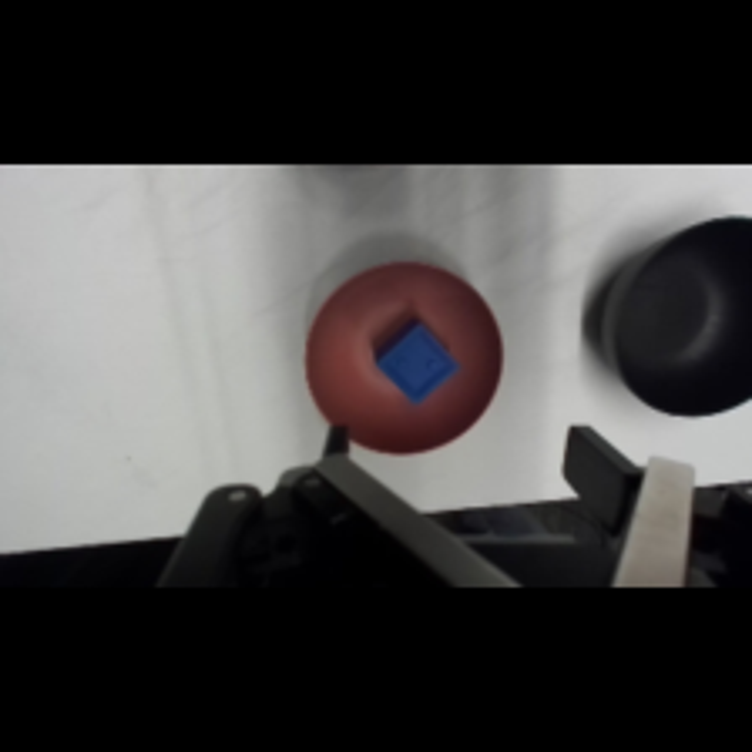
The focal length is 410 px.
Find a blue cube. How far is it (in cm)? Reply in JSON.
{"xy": [417, 360], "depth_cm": 38.0}
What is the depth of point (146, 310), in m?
0.394
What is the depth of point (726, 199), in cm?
38.5
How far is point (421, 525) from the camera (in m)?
0.082
